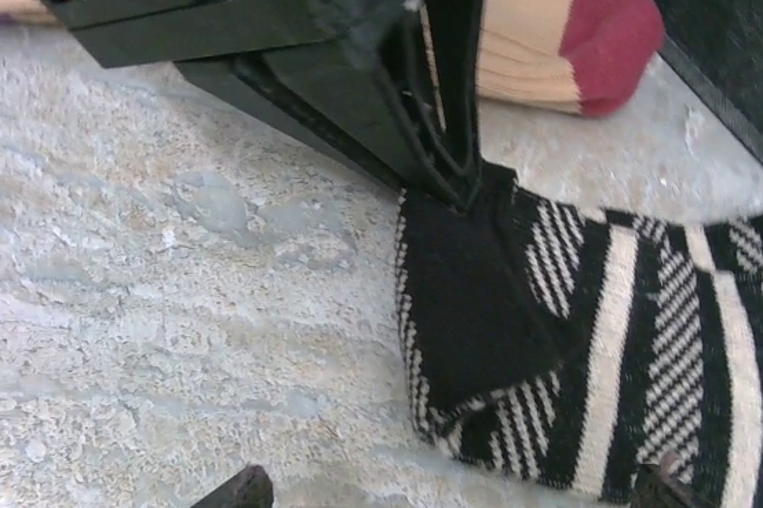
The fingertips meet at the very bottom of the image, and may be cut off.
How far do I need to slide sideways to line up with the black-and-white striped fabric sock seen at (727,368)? right: 8.3 cm
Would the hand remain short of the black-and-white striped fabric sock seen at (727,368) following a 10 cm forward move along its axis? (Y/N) N
